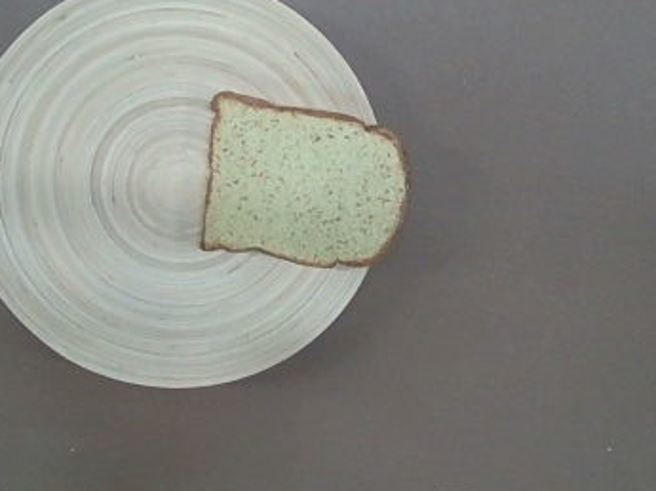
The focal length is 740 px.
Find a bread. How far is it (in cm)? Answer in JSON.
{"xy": [307, 183], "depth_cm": 52.0}
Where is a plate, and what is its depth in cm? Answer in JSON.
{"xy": [90, 118], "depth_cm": 53.3}
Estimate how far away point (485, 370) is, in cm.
61.4
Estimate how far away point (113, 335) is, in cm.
56.3
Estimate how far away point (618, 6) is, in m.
0.543
